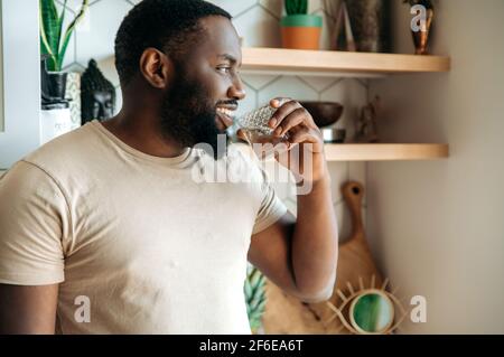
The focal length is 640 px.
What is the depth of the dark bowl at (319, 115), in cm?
152.8
